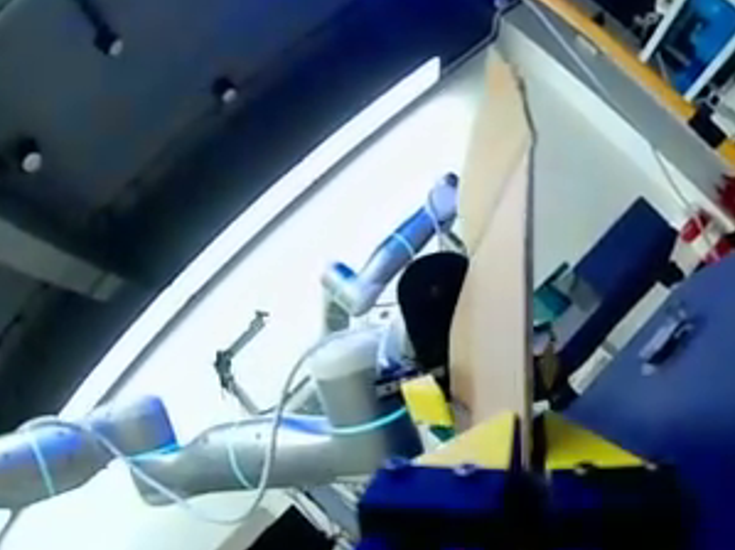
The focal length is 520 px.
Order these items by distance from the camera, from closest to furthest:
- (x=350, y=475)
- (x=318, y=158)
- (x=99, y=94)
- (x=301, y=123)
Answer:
(x=350, y=475), (x=99, y=94), (x=318, y=158), (x=301, y=123)

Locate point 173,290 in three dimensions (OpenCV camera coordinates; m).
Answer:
(-1.294, 0.129, 3.235)

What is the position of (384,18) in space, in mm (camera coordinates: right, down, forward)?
(44, -1956, 3643)

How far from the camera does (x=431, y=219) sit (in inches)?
58.60

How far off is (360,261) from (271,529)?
196.1 cm

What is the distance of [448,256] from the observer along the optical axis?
15.38 inches

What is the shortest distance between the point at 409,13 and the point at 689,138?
2356 millimetres

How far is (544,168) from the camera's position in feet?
11.091

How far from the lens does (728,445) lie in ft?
0.930

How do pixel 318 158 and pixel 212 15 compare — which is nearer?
pixel 212 15

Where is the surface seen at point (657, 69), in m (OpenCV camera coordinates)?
(1.987, -1.451, 2.990)

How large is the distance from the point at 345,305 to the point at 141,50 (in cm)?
207.3

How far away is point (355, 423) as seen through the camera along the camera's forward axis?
1.836 feet

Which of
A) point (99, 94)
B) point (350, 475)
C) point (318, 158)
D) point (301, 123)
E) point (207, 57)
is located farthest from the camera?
point (301, 123)

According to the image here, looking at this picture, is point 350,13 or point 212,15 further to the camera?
point 350,13

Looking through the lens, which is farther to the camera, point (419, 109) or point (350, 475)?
point (419, 109)

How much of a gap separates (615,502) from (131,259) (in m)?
4.046

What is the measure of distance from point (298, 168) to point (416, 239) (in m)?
1.926

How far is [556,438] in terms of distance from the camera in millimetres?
96

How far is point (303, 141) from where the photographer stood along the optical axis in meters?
3.582

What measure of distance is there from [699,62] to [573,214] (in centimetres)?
135.1

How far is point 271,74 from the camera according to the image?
11.270 feet

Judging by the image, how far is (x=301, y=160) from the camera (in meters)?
3.234
